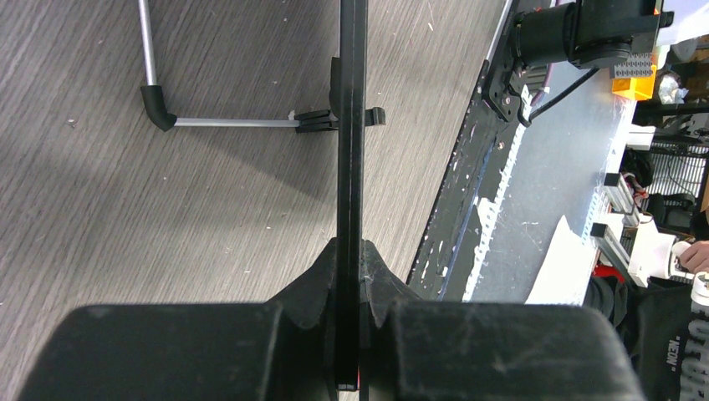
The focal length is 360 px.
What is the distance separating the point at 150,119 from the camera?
0.676ft

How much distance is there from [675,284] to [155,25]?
1.138 m

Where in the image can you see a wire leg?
[159,100]

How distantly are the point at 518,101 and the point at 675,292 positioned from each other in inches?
27.32

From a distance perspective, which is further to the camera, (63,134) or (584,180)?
(584,180)

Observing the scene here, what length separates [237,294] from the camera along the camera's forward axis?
10.04 inches

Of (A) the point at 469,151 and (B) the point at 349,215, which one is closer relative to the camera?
(B) the point at 349,215

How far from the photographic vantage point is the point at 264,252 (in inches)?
10.44

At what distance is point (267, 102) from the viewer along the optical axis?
252mm

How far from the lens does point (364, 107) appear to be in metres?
0.079

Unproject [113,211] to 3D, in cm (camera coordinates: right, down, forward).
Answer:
(-13.5, 0.5, 20.1)

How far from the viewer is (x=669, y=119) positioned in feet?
9.509

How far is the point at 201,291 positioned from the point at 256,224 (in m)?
0.057

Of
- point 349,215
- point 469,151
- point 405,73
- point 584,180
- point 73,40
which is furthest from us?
point 584,180

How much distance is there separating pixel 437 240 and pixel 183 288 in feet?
0.871

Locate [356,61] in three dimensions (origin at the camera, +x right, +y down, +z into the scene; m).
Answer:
(0.001, -0.030, 0.076)

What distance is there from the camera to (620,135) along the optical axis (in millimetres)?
810

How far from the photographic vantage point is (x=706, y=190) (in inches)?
114.52
